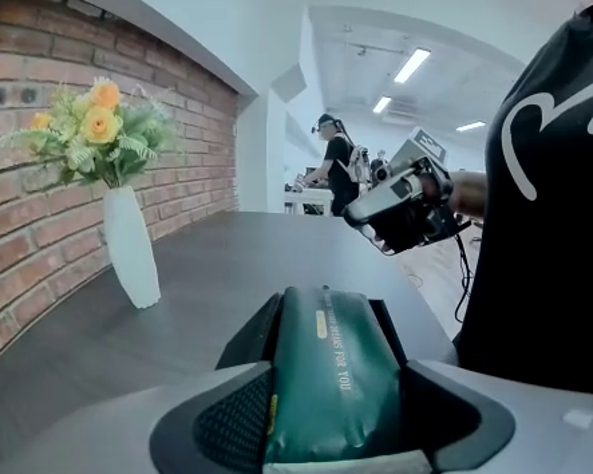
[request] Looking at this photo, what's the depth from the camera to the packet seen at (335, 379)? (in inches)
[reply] About 3.0 inches.
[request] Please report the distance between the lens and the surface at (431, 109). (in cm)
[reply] About 402.7 centimeters.
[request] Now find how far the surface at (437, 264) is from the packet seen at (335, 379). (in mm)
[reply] About 2879 millimeters.
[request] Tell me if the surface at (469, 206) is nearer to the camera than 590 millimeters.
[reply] Yes.
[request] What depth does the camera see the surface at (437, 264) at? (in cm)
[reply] About 227.1 centimeters.
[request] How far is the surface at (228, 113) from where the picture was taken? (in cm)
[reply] About 104.9 centimeters.
